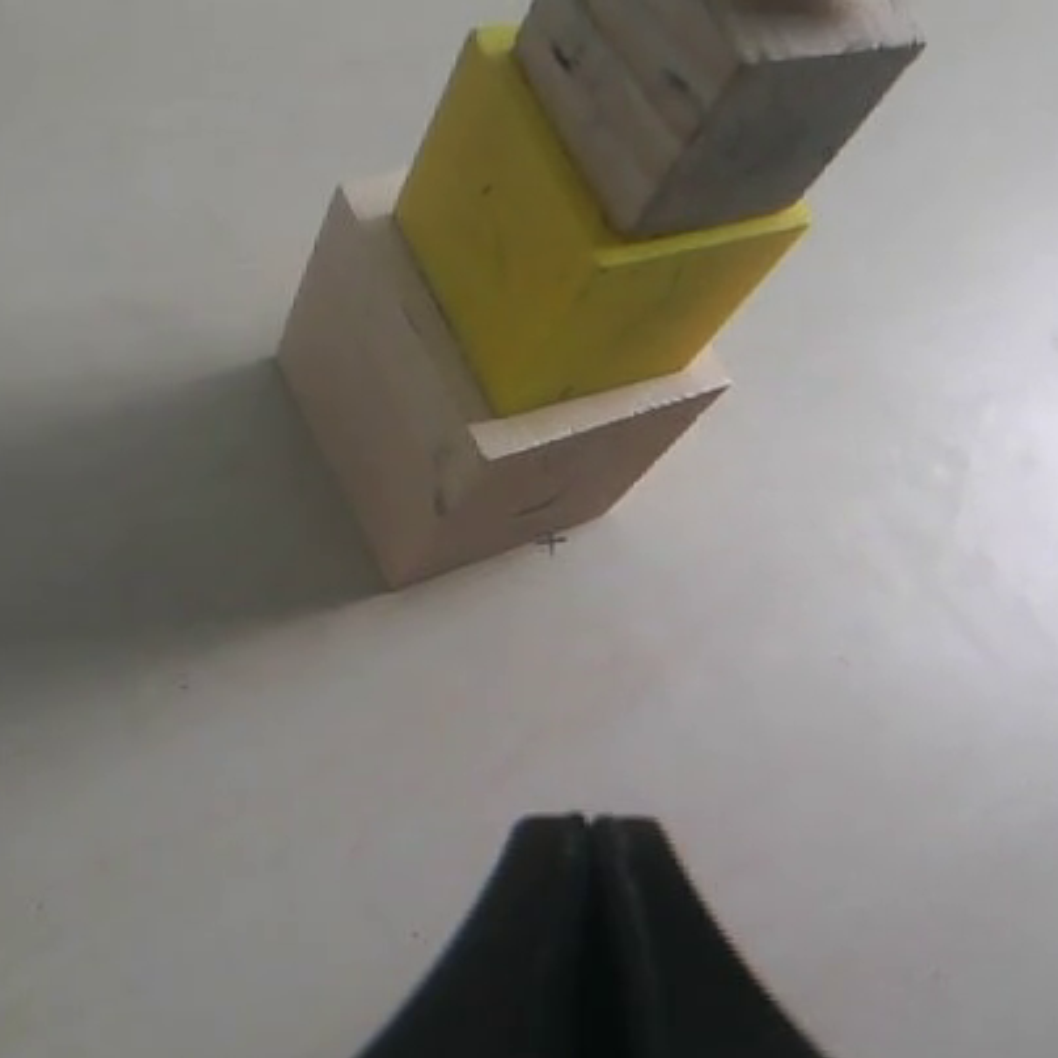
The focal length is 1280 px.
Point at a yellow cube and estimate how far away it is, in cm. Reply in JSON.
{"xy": [559, 307], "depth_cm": 27.2}
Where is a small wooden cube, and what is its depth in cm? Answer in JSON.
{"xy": [449, 483], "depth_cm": 31.5}
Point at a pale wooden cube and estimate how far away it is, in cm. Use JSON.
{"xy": [700, 111], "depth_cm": 23.1}
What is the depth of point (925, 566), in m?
0.450
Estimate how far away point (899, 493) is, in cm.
46.0
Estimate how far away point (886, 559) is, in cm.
44.5
